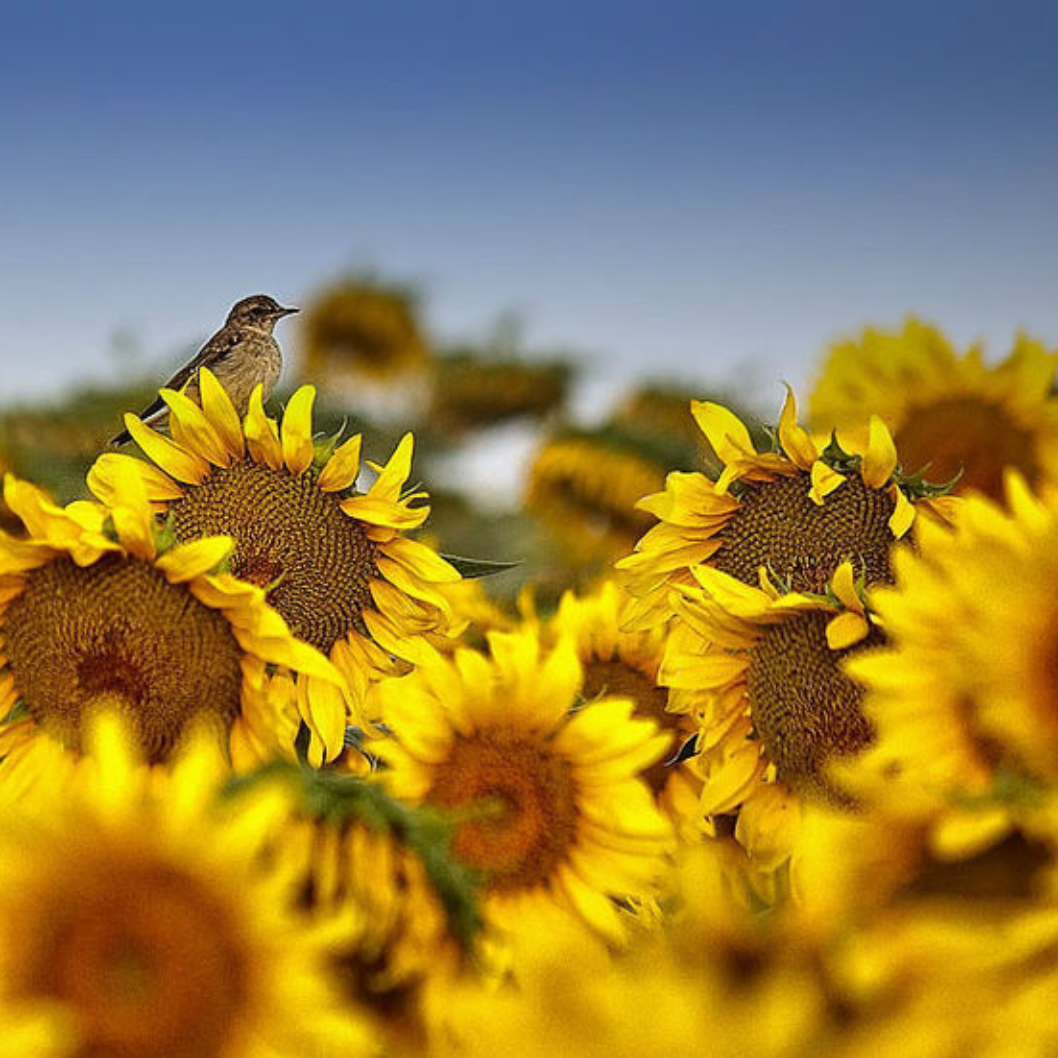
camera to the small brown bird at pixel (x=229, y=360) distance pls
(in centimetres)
122.5 centimetres.
